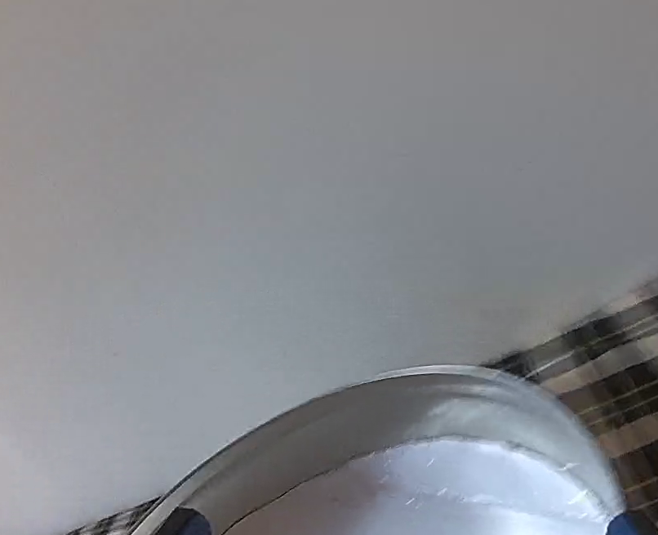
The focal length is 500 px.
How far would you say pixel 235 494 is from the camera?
0.286m

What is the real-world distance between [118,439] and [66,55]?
0.349 m

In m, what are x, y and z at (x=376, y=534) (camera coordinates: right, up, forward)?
(0.023, -0.141, 0.239)

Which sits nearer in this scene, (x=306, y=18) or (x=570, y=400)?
(x=570, y=400)

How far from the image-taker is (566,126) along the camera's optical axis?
31.0 cm

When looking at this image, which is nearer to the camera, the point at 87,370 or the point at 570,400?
the point at 570,400

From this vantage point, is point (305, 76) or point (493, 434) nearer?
point (493, 434)

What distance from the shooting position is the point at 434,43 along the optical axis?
308 millimetres

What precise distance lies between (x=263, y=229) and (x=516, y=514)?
0.254 metres

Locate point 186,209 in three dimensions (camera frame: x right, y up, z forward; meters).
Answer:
(-0.107, 0.046, 0.367)

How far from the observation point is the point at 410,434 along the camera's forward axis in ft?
0.961

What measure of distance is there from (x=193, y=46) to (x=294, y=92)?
0.277 ft

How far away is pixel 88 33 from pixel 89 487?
17.31 inches

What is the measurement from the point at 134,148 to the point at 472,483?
0.328m

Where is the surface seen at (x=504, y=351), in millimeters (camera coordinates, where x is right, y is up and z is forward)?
(132, -62, 359)

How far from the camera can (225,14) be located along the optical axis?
31.9cm

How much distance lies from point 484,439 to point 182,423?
280 mm

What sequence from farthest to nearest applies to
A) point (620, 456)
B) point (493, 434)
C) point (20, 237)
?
point (20, 237)
point (493, 434)
point (620, 456)

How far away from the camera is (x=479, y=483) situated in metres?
0.231

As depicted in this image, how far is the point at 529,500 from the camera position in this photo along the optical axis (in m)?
0.202

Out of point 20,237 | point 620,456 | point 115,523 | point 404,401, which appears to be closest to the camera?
point 620,456

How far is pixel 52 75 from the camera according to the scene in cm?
34.6

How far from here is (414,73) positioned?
12.45 inches
